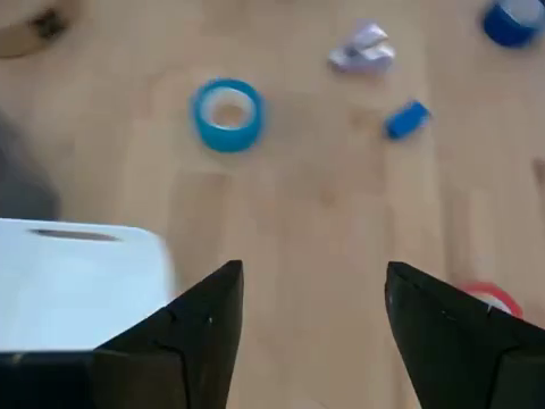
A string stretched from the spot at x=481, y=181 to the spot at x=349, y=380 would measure 21 centimeters.
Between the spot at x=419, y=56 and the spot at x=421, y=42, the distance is 2 centimeters.
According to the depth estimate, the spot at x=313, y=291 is 29 centimeters from the camera.
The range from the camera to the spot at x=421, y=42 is 38 centimeters.
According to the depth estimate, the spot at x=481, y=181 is 33 centimeters from the camera.
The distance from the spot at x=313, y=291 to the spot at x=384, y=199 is 10 centimeters.
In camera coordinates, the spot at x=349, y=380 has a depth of 27 centimeters.
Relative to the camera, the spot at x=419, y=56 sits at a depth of 38 centimeters.
